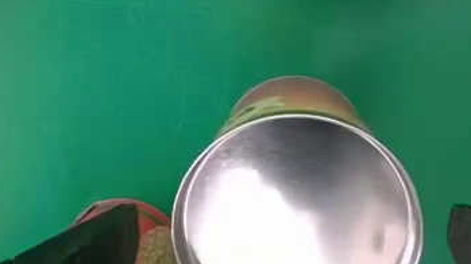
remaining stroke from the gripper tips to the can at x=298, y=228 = 0.7 cm.
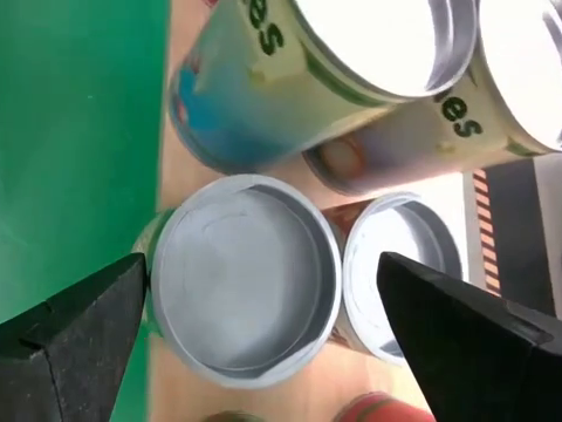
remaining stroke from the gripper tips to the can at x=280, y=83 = 0.7 cm.
